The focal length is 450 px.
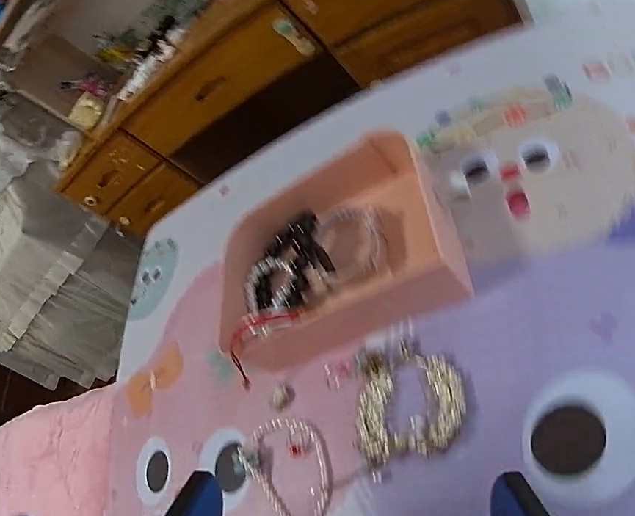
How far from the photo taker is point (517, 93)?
31.8 cm

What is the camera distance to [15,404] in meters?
2.68

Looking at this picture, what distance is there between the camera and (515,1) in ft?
2.06

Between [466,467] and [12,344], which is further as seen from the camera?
[12,344]

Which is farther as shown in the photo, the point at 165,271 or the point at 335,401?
the point at 165,271

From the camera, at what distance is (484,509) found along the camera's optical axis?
191 mm

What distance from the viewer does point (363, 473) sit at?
24.4 centimetres

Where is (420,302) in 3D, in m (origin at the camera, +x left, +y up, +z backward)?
(-0.060, -0.025, -0.259)

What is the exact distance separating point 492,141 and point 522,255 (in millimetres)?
104

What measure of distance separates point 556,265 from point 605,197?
0.06 m

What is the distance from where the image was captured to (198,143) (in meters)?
1.15

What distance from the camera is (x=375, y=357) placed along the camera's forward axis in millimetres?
278

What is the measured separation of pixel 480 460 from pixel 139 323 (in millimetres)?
440

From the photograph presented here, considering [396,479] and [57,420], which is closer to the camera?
[396,479]

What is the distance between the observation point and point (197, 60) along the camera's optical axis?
32.79 inches

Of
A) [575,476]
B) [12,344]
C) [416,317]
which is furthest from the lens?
[12,344]

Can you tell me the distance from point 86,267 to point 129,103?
590 mm

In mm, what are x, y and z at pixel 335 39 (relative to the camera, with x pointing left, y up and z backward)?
(-24, 422, -787)

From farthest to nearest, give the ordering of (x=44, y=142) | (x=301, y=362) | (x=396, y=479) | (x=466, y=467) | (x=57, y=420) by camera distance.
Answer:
(x=44, y=142) > (x=57, y=420) > (x=301, y=362) > (x=396, y=479) > (x=466, y=467)

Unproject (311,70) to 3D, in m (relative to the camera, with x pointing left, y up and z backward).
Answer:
(0.019, 0.403, -0.903)

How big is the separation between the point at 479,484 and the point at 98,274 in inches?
53.33

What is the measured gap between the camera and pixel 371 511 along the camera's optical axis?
228mm

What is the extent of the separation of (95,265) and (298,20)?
37.68 inches
